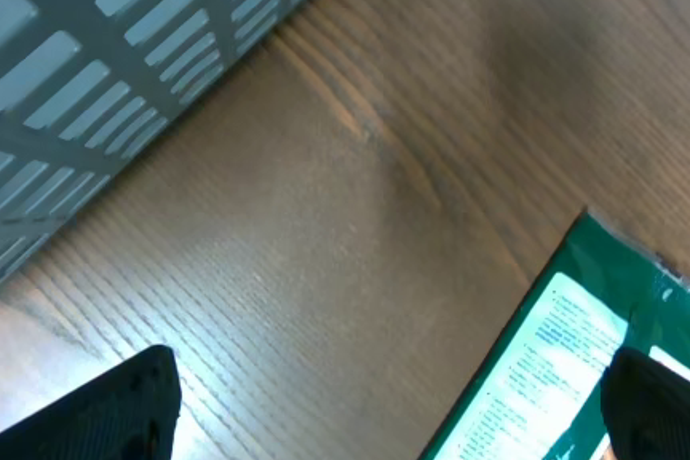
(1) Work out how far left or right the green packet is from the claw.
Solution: right 12.9 cm
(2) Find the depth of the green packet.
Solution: approx. 30.2 cm
